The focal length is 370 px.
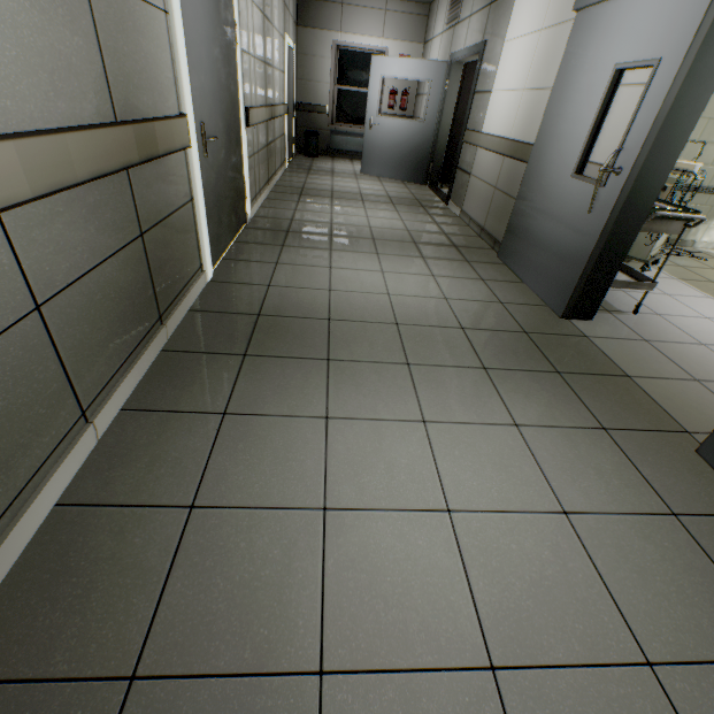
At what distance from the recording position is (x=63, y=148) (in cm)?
123

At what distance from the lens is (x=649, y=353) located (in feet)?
9.03

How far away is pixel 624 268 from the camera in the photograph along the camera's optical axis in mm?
3475

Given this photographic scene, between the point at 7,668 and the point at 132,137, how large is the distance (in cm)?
194

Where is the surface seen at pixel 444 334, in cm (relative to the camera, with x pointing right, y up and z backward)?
(63, 17, -267)

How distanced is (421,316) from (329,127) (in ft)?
29.3

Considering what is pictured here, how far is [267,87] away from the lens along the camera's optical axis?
516 cm

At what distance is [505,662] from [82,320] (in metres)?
1.90

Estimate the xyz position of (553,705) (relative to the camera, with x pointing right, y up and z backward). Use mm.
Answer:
(546, -968, -1036)

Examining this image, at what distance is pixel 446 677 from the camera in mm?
1060

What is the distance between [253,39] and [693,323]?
213 inches

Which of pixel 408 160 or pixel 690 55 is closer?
pixel 690 55

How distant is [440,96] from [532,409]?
694 cm

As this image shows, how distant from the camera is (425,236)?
4.67 metres

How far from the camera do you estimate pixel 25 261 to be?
1167 mm

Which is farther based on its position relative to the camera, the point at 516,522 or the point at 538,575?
the point at 516,522

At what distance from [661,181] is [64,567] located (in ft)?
12.4

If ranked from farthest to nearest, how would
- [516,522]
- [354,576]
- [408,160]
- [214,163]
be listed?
[408,160]
[214,163]
[516,522]
[354,576]

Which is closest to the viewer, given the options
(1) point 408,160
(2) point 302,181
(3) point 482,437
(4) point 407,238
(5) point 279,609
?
(5) point 279,609

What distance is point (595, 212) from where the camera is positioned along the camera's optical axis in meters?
2.73

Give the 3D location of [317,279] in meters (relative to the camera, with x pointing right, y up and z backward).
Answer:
(-0.34, 0.68, -3.22)

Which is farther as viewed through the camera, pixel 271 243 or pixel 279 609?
pixel 271 243

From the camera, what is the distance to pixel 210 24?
268 cm
